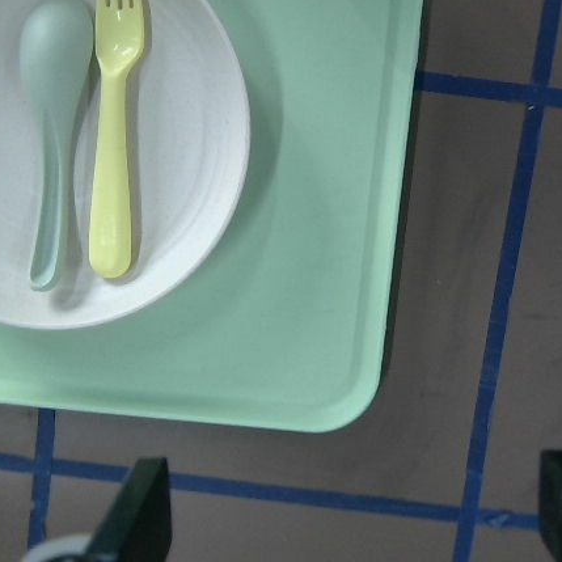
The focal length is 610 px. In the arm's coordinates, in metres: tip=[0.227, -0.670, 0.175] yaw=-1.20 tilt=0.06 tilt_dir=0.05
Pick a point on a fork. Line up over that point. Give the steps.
Fork: at (121, 12)
Where the gripper would land: (324, 340)
Error right in the image ≈ -0.098 m
Error up in the image ≈ 0.171 m
Image right, in the arm's axes = (cos(yaw), sin(yaw)) = (cos(-1.20), sin(-1.20)) = (0.362, -0.932)
Image up, in the arm's axes = (-sin(yaw), cos(yaw)) = (0.932, 0.362)
Move = error right * image right + error up * image up = -0.098 * (0.362, -0.932) + 0.171 * (0.932, 0.362) = (0.124, 0.153) m
Goal = tip + move = (0.227, -0.670) + (0.124, 0.153) = (0.351, -0.517) m
Distance to move = sqrt(0.124^2 + 0.153^2) = 0.197 m
Already lined up (within 0.02 m)? 0.197 >= 0.02, so no
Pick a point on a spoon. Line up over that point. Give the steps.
Spoon: at (56, 38)
Where the gripper would land: (324, 340)
Error right in the image ≈ -0.128 m
Error up in the image ≈ 0.157 m
Image right, in the arm's axes = (cos(yaw), sin(yaw)) = (cos(-1.20), sin(-1.20)) = (0.362, -0.932)
Image up, in the arm's axes = (-sin(yaw), cos(yaw)) = (0.932, 0.362)
Move = error right * image right + error up * image up = -0.128 * (0.362, -0.932) + 0.157 * (0.932, 0.362) = (0.100, 0.176) m
Goal = tip + move = (0.227, -0.670) + (0.100, 0.176) = (0.327, -0.494) m
Distance to move = sqrt(0.100^2 + 0.176^2) = 0.202 m
Already lined up (within 0.02 m)? 0.202 >= 0.02, so no
